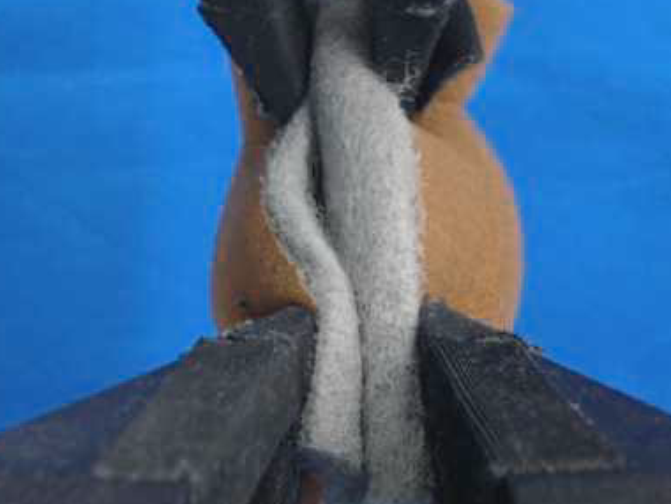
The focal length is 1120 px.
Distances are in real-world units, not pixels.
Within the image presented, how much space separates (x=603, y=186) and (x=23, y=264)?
15.5cm

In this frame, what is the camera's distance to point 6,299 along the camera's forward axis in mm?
301

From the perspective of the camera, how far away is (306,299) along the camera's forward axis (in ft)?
0.462

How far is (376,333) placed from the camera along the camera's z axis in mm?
136

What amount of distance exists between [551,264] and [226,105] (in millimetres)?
99

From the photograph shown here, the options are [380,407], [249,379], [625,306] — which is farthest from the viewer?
[625,306]

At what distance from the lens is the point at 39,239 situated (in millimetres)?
306

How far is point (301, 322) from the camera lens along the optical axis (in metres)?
0.140

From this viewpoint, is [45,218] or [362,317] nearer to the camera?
[362,317]

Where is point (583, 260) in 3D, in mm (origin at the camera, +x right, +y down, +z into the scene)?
(63, 2, 286)

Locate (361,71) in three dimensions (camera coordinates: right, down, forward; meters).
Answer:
(0.003, -0.023, 0.145)

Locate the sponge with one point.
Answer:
[468,244]

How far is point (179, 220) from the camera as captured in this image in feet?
0.994

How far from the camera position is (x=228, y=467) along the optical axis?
0.094m

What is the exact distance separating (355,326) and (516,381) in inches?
1.07

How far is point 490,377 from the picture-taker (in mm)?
122

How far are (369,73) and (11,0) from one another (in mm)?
217

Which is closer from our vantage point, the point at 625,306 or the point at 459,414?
the point at 459,414
